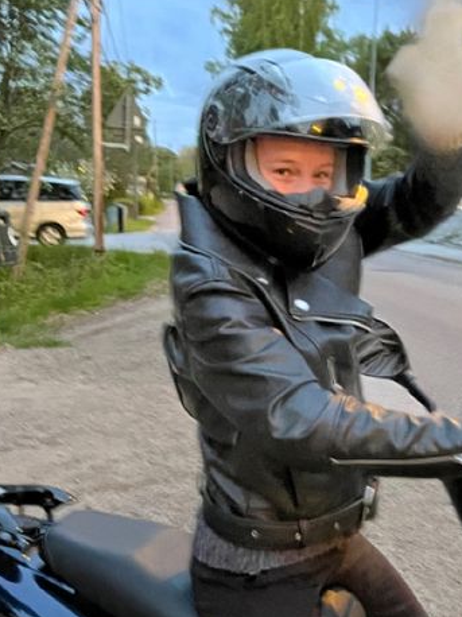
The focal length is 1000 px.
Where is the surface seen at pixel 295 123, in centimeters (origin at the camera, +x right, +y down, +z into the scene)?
(12, -33, 187)

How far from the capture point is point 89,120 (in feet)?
67.0

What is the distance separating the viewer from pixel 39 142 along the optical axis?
1851cm

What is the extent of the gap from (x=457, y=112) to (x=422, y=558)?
9.40 ft

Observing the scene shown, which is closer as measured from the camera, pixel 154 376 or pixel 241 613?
pixel 241 613

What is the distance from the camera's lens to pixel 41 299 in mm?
13644

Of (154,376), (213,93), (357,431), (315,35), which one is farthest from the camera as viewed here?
(315,35)

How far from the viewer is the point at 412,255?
27277 mm

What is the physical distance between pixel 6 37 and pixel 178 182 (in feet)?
51.7

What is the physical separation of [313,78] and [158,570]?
1056mm

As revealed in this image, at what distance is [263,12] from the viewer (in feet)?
203

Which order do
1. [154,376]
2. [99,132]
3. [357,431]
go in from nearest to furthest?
[357,431] < [154,376] < [99,132]

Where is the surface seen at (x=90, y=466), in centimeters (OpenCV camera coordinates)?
(-83, 94, 596)

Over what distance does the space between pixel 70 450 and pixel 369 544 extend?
4.30 metres

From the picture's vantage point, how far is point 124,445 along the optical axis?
21.3 ft

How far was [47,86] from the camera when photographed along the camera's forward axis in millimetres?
17612

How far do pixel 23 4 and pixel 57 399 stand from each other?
1057 centimetres

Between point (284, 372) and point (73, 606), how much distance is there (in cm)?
87

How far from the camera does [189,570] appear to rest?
82.4 inches

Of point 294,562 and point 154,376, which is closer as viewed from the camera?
point 294,562

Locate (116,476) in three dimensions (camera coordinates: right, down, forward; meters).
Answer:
(-0.66, 0.97, 5.75)

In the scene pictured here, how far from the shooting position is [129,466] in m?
5.96

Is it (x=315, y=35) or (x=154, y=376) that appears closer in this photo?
(x=154, y=376)
